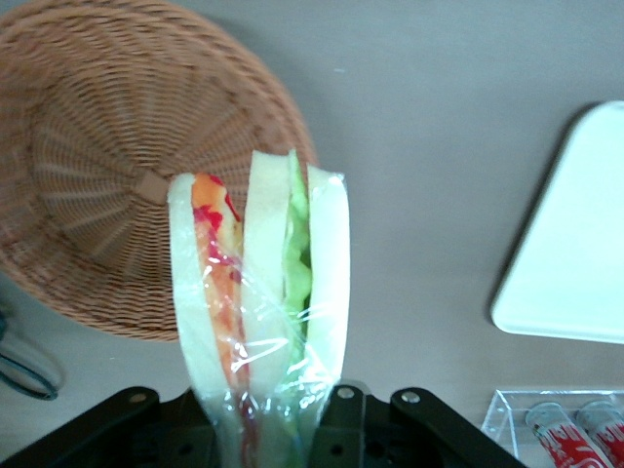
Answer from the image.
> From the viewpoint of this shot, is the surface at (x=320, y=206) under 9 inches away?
Yes
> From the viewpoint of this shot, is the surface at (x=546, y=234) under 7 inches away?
No
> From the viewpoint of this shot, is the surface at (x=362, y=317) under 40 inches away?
Yes
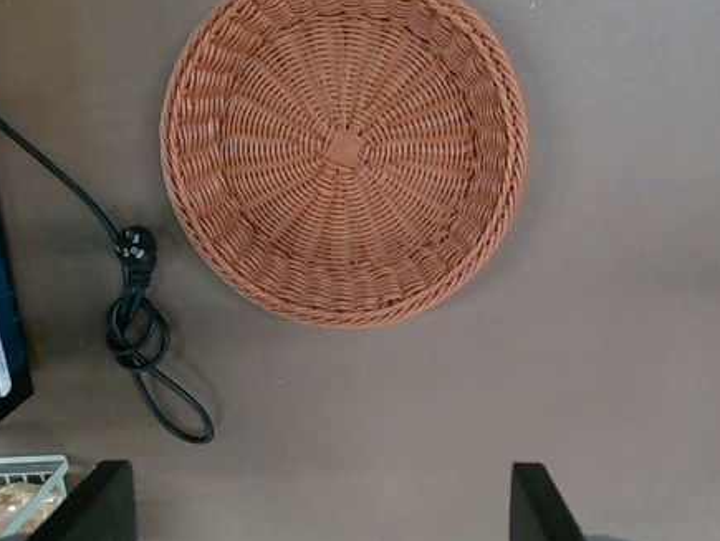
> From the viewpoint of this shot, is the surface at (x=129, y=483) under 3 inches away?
No
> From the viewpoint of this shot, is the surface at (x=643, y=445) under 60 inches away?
Yes
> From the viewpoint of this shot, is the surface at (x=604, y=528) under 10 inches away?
No
